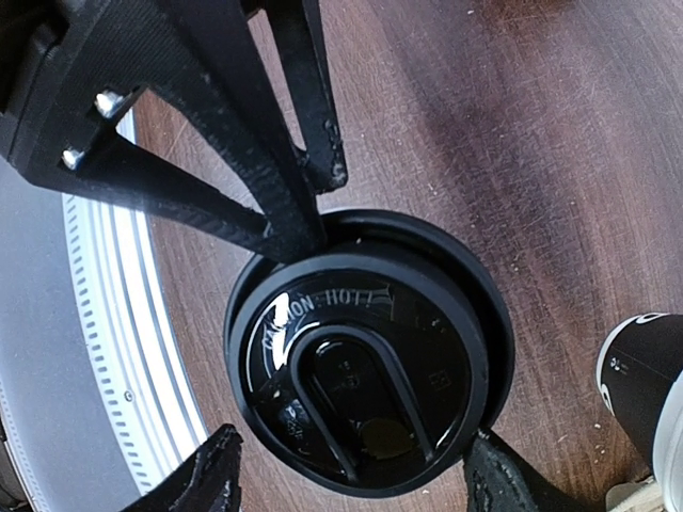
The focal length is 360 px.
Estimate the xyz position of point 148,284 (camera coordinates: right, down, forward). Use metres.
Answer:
(-0.162, 0.025, 0.266)

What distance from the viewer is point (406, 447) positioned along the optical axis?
9.2cm

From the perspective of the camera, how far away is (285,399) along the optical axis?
9.5 centimetres

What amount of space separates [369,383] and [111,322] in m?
0.291

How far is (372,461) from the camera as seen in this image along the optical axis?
9.4 cm

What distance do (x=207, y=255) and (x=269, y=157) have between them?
0.667 feet

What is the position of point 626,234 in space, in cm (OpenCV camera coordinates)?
(16.7, -1.2, 17.1)

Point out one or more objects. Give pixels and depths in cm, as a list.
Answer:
- black dome lid (363,384): 9.0 cm

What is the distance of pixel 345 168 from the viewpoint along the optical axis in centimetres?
10.9

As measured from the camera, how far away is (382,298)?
8.6 centimetres

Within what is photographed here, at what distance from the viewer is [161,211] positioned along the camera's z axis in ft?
0.265

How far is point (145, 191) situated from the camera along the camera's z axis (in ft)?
0.249

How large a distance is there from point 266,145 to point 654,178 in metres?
0.230

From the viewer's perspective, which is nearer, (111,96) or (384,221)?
(111,96)

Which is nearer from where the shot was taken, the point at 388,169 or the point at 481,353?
the point at 481,353

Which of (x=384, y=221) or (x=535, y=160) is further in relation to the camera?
(x=535, y=160)

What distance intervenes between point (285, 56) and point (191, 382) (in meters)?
0.250

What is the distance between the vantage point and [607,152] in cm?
17.4
